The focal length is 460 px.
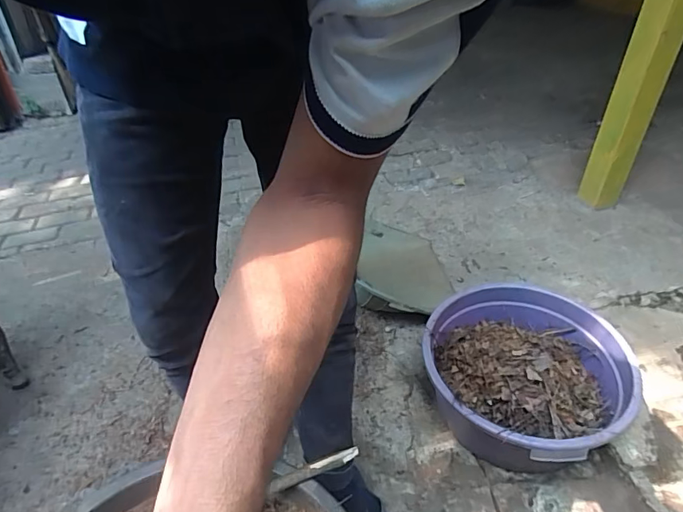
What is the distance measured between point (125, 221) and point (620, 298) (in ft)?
4.748

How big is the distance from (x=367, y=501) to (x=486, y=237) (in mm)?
1119

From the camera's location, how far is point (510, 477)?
39.55 inches

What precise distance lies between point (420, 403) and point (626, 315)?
716 millimetres

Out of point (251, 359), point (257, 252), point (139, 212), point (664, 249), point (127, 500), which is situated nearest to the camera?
point (251, 359)

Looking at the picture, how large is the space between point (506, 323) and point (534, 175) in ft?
4.108

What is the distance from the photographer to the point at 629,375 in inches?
38.05

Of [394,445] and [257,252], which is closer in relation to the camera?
[257,252]

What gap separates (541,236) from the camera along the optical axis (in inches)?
67.93

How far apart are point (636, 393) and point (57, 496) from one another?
1.241 meters

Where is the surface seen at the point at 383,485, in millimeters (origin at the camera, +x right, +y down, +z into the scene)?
(91, 497, 986)

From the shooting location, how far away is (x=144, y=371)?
1260 mm

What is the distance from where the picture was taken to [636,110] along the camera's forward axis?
5.440ft

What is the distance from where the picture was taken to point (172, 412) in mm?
1140

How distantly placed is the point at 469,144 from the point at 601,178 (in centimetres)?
78.0

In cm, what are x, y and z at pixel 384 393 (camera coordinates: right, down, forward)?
(11.1, 35.5, 117.8)

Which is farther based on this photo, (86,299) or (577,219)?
(577,219)

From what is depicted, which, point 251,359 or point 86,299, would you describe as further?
point 86,299

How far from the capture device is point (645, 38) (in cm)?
152.9

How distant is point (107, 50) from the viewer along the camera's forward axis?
1.653 ft

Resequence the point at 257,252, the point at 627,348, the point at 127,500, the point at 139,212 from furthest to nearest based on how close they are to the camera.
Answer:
the point at 627,348, the point at 127,500, the point at 139,212, the point at 257,252

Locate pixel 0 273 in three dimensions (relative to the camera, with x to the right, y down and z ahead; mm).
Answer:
(-1251, 65, 1677)

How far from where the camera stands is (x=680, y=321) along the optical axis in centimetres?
136.7
